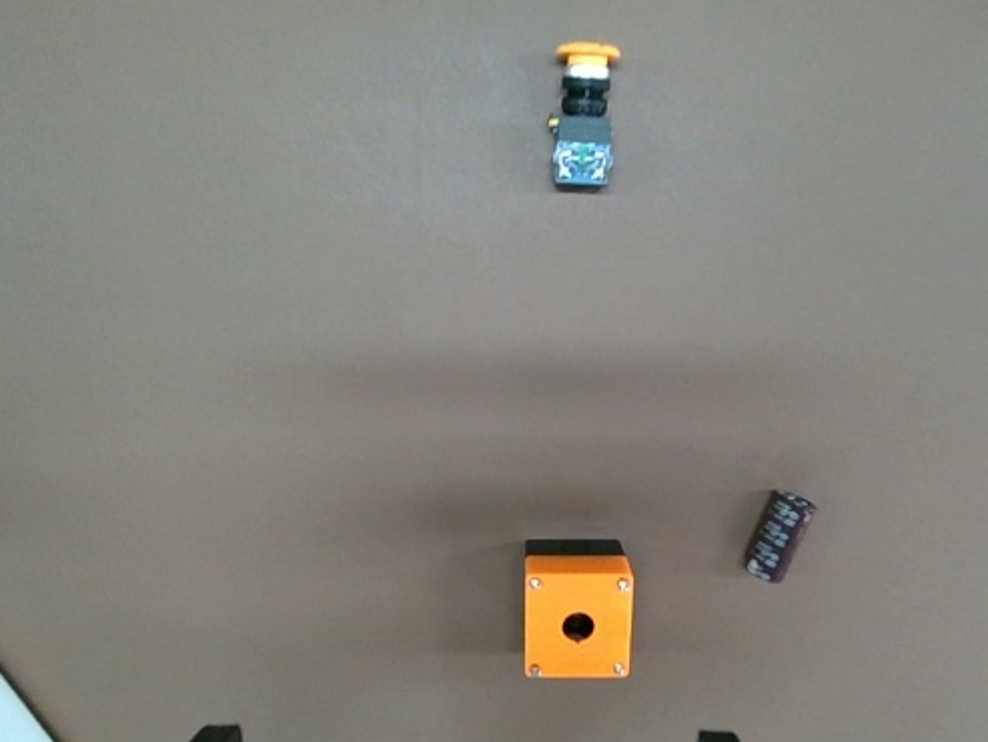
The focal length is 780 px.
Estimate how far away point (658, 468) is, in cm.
56.0
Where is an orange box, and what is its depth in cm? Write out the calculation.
Pixel: (578, 580)
Edge pixels: (579, 540), (579, 676)
Size in the image = 676 - 540 = 136 px
Actual size: about 9.6 cm
Depth = focal length * actual size / size in the image = 780 * 9.6 / 136 = 55.1 cm
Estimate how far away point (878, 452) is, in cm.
55.9
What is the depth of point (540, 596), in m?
0.523
